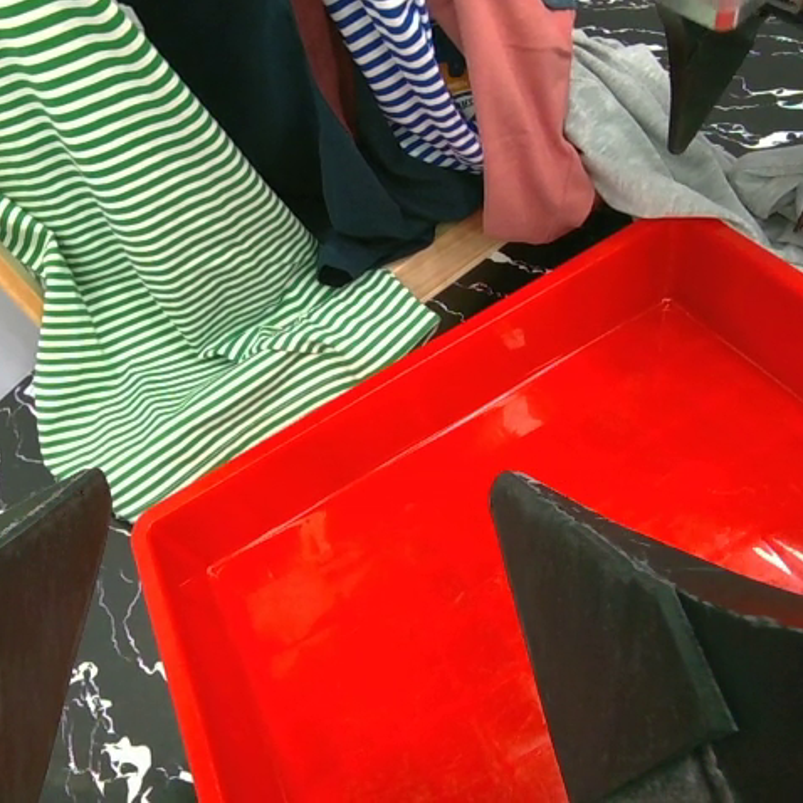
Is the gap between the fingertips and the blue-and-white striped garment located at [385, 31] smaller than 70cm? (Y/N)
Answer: Y.
